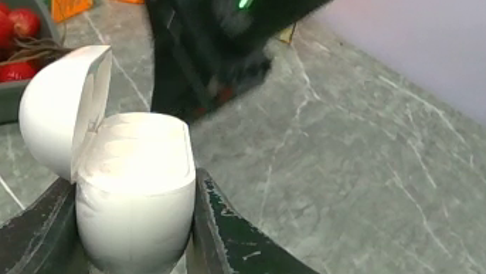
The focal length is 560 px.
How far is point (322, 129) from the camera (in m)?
0.673
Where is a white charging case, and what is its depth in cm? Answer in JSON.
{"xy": [131, 165], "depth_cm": 11.2}
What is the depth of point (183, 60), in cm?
40.0
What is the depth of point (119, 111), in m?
0.627
